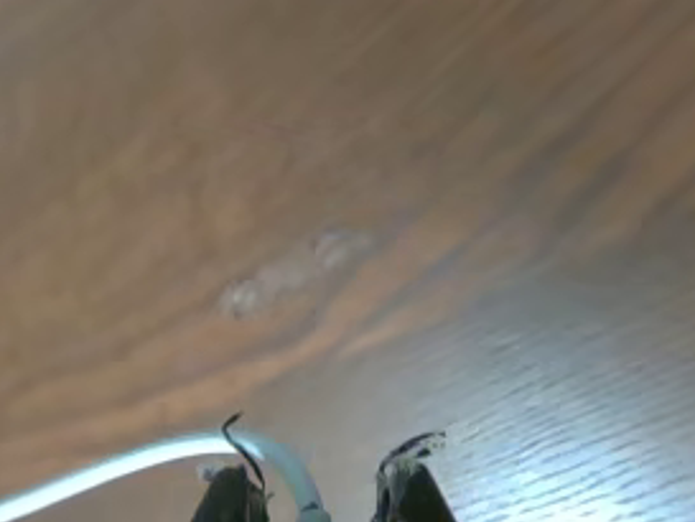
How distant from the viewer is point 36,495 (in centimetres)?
45.9

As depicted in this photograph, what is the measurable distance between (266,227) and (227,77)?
7.0cm

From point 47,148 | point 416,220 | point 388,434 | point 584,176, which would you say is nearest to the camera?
point 584,176

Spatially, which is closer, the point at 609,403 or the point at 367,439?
the point at 609,403

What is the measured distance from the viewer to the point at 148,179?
1.288 feet

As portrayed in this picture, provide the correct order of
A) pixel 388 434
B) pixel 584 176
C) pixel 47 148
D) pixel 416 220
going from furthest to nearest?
1. pixel 47 148
2. pixel 388 434
3. pixel 416 220
4. pixel 584 176

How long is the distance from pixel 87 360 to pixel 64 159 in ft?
0.345

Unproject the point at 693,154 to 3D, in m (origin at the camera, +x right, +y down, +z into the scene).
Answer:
(0.125, -0.039, 0.305)

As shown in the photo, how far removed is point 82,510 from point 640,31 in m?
0.365

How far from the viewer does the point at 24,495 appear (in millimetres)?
464

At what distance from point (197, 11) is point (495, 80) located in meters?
0.138

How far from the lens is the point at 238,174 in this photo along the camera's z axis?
0.374 meters

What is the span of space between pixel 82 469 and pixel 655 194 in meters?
0.321

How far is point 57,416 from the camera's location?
1.452 ft

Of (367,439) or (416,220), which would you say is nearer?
(416,220)

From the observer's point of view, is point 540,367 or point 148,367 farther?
point 148,367

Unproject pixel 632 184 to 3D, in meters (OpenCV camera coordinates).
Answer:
(0.106, -0.029, 0.314)

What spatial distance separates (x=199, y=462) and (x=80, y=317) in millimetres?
97

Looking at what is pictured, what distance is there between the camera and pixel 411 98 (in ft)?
1.112

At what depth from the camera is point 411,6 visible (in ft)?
1.089

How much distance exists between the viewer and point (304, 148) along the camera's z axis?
360 millimetres

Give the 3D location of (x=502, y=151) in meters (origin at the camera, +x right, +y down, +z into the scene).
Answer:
(0.061, -0.043, 0.330)

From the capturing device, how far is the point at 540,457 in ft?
1.139
